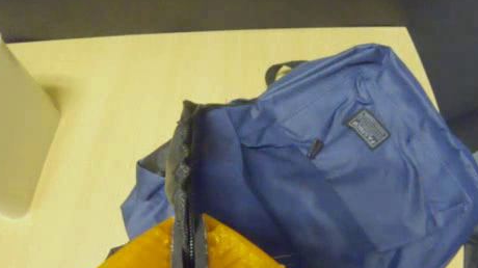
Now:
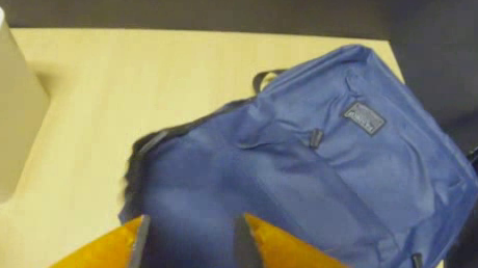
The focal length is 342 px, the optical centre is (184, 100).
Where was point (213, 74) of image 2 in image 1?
[222, 74]
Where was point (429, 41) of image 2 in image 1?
[447, 25]
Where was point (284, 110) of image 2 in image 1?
[285, 116]
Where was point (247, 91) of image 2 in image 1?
[259, 86]
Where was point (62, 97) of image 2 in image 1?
[72, 108]
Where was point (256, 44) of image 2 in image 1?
[265, 39]
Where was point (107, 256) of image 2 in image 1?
on the gripper
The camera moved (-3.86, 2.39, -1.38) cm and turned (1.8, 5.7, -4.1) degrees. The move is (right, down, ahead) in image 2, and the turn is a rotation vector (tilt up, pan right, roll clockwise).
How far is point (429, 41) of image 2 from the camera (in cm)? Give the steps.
Match in image 1: (447, 25)
Lens distortion: too large to triangulate
Depth ≈ 46.7 cm
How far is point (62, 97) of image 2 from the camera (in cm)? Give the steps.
Match in image 1: (72, 108)
Lens distortion: too large to triangulate
Depth ≈ 53.4 cm
